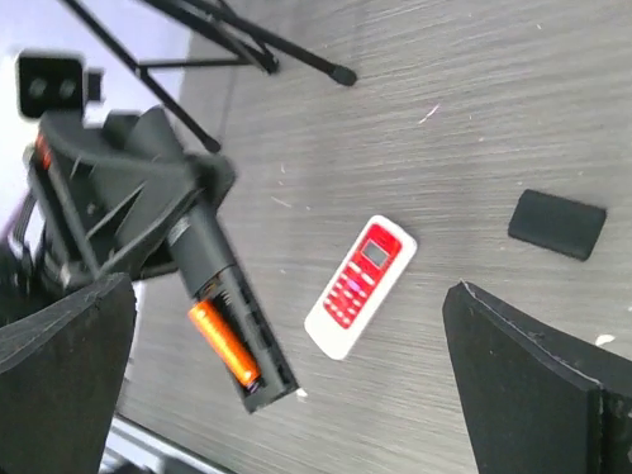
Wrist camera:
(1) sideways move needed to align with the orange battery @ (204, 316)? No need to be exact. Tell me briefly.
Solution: Looks like 4 cm to the left.
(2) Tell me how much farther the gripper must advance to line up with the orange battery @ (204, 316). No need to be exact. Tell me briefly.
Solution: Around 5 cm to go.
